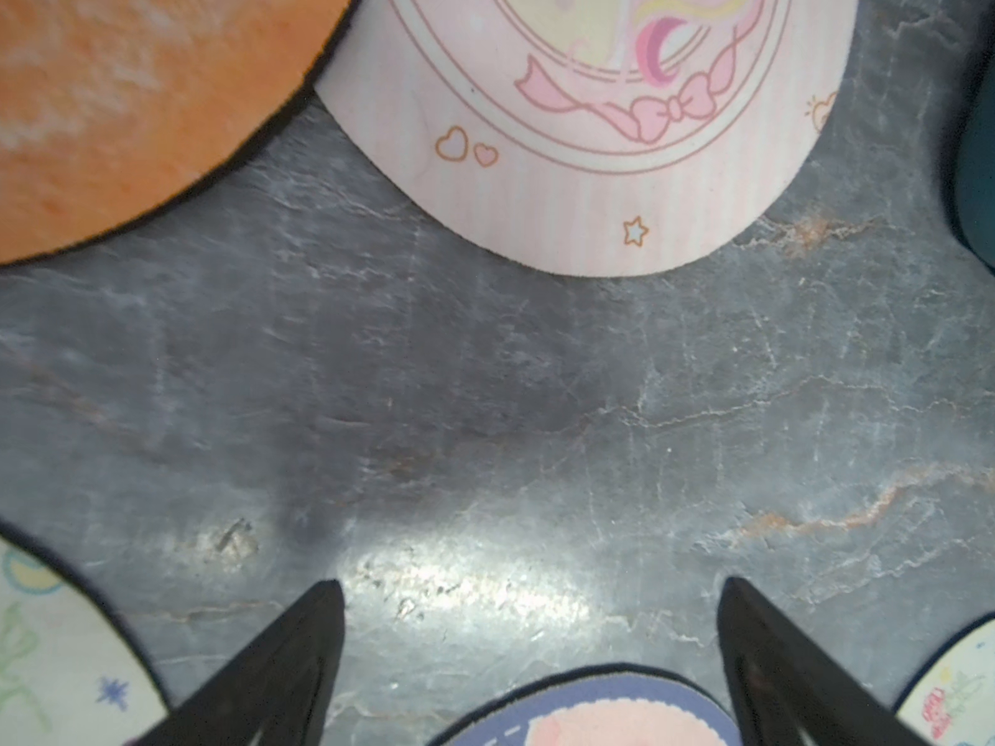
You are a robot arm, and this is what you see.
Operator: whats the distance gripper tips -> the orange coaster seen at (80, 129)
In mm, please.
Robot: ~128 millimeters
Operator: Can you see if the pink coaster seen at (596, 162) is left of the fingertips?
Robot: no
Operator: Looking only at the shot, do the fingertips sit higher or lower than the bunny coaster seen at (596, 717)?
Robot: higher
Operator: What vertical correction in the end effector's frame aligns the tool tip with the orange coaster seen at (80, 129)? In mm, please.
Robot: 90 millimeters up
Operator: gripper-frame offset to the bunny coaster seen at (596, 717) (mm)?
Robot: 27 millimeters right / 77 millimeters down / 15 millimeters forward
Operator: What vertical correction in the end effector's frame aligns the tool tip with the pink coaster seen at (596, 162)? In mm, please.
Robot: 83 millimeters up
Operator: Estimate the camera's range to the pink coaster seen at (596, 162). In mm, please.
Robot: ~118 millimeters
